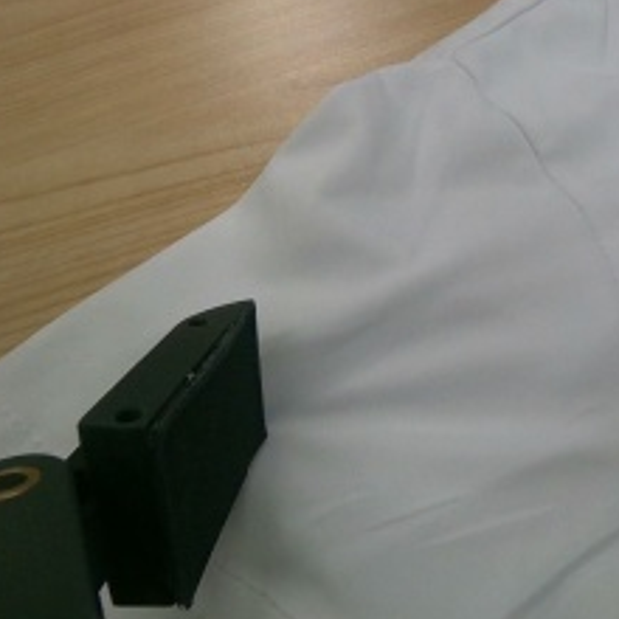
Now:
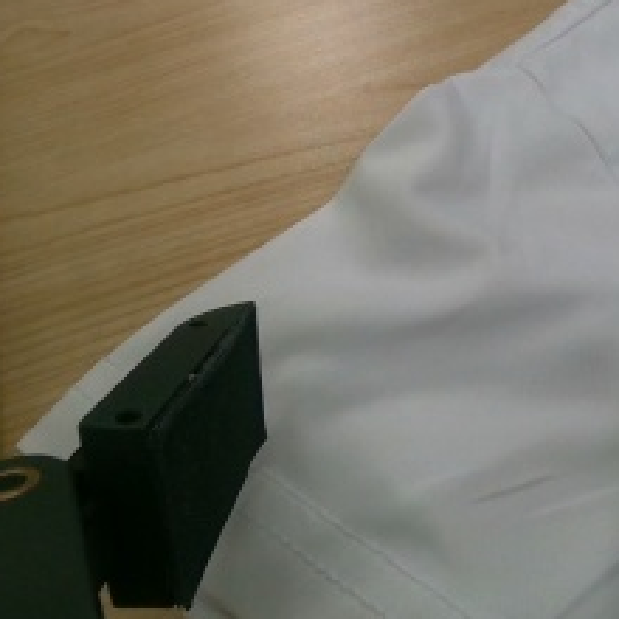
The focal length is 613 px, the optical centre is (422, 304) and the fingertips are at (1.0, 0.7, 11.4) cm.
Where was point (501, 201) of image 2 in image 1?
[425, 202]
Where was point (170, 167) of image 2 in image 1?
[77, 170]
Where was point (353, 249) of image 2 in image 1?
[252, 258]
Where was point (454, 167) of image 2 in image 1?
[369, 168]
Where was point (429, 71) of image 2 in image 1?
[362, 66]
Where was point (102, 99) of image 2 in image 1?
[10, 98]
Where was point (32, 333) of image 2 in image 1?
out of view
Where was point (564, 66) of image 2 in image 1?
[501, 58]
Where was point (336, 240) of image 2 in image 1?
[241, 248]
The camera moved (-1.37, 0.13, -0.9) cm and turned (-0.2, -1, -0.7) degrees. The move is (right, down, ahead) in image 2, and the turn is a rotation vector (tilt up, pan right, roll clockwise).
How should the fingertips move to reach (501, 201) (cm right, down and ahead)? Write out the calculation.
Same point in image 1: (425, 202)
Lens distortion: small
Without the rotation = (425, 202) rotated by (0.2, 1, 0.7) degrees = (437, 200)
Parallax in x = 437 - 501 = -64 px
Pixels from centre = 437 - 422 = 15 px
Depth = (focal length * move right - pixels from centre * move ahead) / parallax = (613 * (-1.37) - 15 * (-0.9)) / (-64) = (-839.81 - (-13.5)) / (-64) = -826.31 / (-64) = 12.9 cm
Right of the camera = (x - centre x) * depth / focal length = (501 - 422) * 12.9 / 613 = 1.7 cm
Down from the camera = (y - centre y) * depth / focal length = (201 - 304) * 12.9 / 613 = -2.2 cm
From the fingertips = (right, down, depth) - fingertips = (1.7, -2.2, 12.9) - (1.0, 0.7, 11.4) = (0.7, -2.9, 1.5) cm
Between the fingers? no
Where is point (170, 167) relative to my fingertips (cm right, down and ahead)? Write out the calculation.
Same point in image 1: (77, 170)
Lens distortion: small
Without the rotation = (77, 170) rotated by (0.2, 1, 0.7) degrees = (92, 165)
Parallax in x = 92 - 170 = -78 px
Pixels from centre = 92 - 422 = -330 px
Depth = (focal length * move right - pixels from centre * move ahead) / parallax = (613 * (-1.37) - (-330) * (-0.9)) / (-78) = (-839.81 - 297) / (-78) = -1136.81 / (-78) = 14.6 cm
Right of the camera = (x - centre x) * depth / focal length = (170 - 422) * 14.6 / 613 = -6.0 cm
Down from the camera = (y - centre y) * depth / focal length = (167 - 304) * 14.6 / 613 = -3.3 cm
From the fingertips = (right, down, depth) - fingertips = (-6.0, -3.3, 14.6) - (1.0, 0.7, 11.4) = (-7.0, -4.0, 3.2) cm
Between the fingers? no
